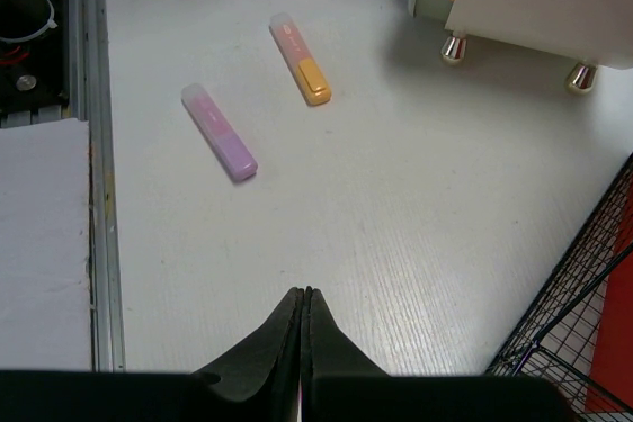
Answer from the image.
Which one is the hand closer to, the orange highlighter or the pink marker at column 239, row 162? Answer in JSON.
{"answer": "pink marker"}

